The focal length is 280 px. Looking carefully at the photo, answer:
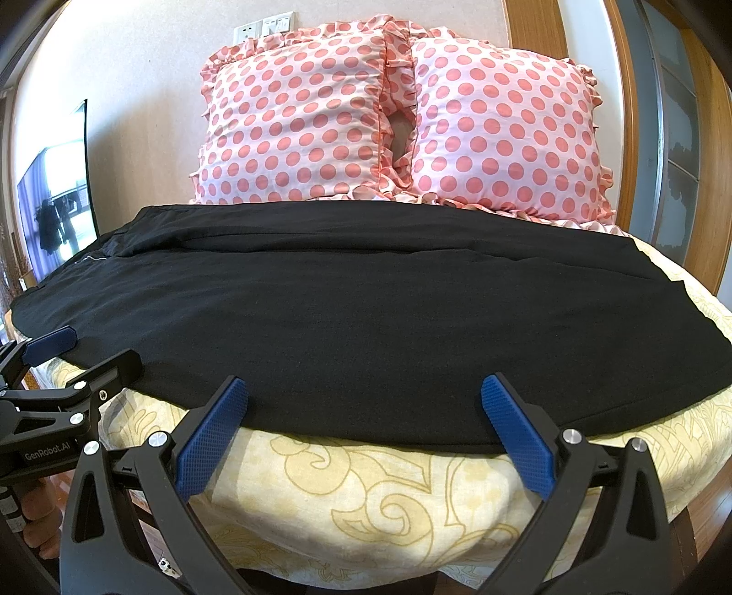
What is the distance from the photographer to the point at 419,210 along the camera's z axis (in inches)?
13.20

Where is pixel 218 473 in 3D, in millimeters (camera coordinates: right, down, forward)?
(-52, 62, 75)

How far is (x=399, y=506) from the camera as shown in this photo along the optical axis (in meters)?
0.07

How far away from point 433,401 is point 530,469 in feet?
0.17

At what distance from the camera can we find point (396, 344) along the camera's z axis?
5.48 inches

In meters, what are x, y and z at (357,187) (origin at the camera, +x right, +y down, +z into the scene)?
(-0.014, -0.189, 0.456)

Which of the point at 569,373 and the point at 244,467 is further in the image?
the point at 569,373

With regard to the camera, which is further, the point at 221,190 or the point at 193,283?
the point at 221,190

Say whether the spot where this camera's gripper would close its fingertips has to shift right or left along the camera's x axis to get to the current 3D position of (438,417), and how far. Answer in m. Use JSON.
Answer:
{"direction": "right", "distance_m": 0.027}

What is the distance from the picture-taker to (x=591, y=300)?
160 mm

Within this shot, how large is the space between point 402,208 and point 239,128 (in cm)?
40.9

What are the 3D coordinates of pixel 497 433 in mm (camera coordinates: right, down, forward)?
(49, 50, 87)

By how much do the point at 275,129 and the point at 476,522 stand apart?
59.9 cm

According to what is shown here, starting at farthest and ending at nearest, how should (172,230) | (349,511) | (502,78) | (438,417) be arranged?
(502,78) > (172,230) > (438,417) > (349,511)

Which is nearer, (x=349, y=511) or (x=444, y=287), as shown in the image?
(x=349, y=511)

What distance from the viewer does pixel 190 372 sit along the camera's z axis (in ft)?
0.39

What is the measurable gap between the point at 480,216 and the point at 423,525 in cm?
33.9

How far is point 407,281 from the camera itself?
195 mm

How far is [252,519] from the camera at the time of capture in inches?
2.51

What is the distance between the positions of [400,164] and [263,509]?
22.45 inches

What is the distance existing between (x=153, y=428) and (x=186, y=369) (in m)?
0.04

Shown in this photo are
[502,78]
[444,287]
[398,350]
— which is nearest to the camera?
[398,350]

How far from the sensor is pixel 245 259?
0.828 feet

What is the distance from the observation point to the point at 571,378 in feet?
0.35

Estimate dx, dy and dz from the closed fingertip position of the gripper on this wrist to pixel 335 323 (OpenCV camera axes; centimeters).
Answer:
(-1.8, -2.2, 2.7)

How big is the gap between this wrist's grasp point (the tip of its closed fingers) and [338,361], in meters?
0.01

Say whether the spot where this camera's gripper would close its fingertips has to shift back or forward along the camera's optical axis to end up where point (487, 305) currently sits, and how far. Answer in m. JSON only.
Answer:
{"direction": "forward", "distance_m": 0.034}
